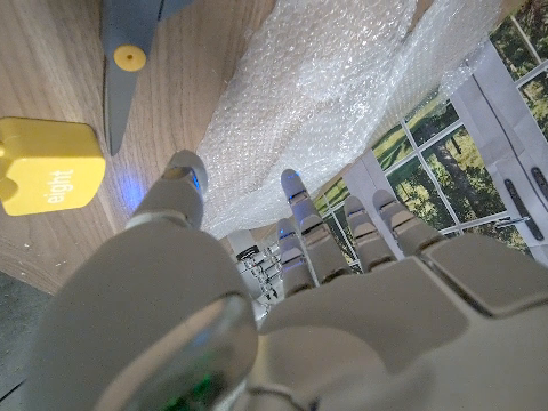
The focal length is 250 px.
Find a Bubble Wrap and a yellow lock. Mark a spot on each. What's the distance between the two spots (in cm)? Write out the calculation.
Bubble Wrap: pixel (337, 73), depth ≈ 27.6 cm
Yellow lock: pixel (47, 170), depth ≈ 16.4 cm
Difference in the image plane ≈ 23.0 cm
Depth difference = 27.6 − 16.4 = 11.2 cm
Total distance = √(difference in the image plane² + depth difference²) = √(23.0² + 11.2²) = 25.6 cm
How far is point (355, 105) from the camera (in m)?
0.315
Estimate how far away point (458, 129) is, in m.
0.553
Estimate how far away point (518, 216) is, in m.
0.506
